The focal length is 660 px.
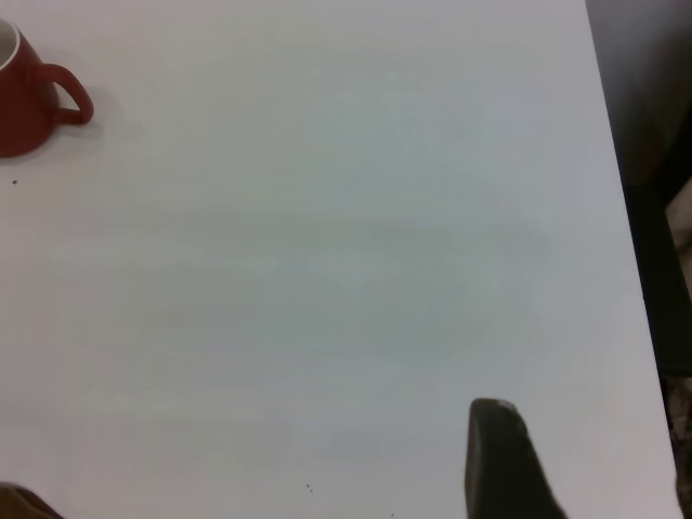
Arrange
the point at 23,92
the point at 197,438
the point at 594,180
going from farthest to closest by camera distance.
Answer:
the point at 594,180
the point at 23,92
the point at 197,438

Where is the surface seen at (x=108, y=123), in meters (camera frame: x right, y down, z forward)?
(-0.204, -0.125, 0.584)

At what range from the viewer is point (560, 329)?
0.503 meters

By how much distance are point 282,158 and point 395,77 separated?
14.0 centimetres

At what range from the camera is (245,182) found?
0.559 metres

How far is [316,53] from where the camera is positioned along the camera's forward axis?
631 mm

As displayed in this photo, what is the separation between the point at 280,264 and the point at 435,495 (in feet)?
0.678

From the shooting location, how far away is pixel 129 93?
1.972ft

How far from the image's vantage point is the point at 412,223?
1.785 feet

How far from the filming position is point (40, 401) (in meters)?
0.465

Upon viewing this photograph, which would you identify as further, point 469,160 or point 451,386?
point 469,160

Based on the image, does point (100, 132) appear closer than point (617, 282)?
No

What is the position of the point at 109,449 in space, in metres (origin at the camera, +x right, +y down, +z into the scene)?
(-0.156, 0.125, 0.451)

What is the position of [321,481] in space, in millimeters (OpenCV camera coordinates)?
(-12, 146, 444)

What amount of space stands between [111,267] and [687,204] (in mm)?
729

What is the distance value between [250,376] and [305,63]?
31.2 cm

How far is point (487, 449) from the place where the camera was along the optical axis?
0.104m

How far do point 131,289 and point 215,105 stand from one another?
7.57 inches

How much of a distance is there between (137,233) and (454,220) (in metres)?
0.259

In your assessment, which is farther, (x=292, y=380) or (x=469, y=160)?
(x=469, y=160)

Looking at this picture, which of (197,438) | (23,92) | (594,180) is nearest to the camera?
(197,438)

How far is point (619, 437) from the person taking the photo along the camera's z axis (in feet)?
1.524

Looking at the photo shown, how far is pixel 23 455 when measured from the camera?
0.447m
